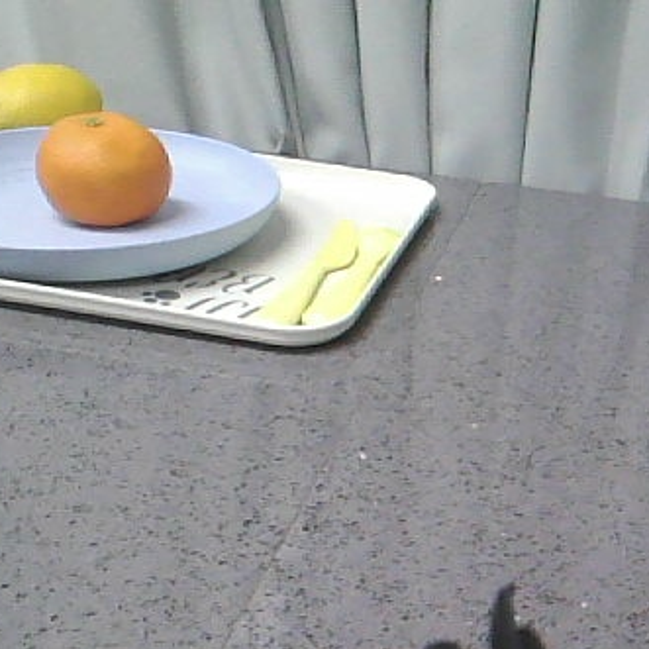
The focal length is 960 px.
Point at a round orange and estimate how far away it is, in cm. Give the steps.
Location: (104, 167)
Edges: (103, 112), (103, 226)
Size in pixels = 226 - 112 = 114 px
Physical size ≈ 6.5 cm
Depth = focal length × physical size / size in pixels = 960 × 6.5 / 114 = 54.7 cm
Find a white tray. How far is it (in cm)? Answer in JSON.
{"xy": [204, 299], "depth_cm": 52.3}
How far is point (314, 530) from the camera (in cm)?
36.7
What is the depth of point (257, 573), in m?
0.344
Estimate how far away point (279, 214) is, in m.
0.639
